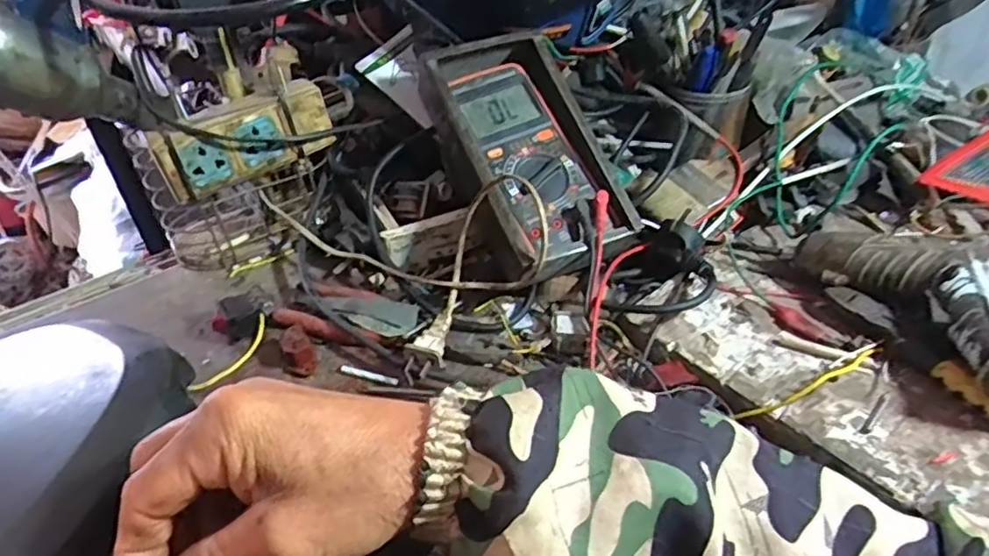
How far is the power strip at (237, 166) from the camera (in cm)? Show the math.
Edge pixels: (159, 171), (327, 108)
True span ≈ 14.2 cm
Apparent span = √((327 − 159)² + (171 − 108)²) = 179 px
Focal length ≈ 640 px
Depth = focal length × true span / apparent span = 640 × 14.2 / 179 = 50.8 cm
